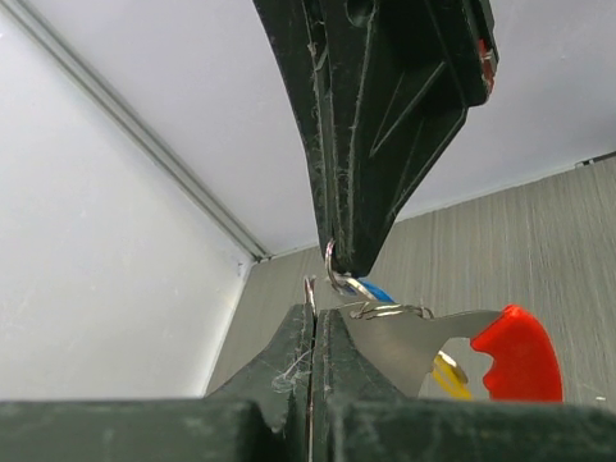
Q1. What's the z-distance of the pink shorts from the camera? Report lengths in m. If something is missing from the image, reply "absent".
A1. absent

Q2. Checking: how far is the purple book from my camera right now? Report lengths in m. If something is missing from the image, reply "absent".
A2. absent

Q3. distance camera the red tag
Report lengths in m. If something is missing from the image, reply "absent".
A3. 0.16 m

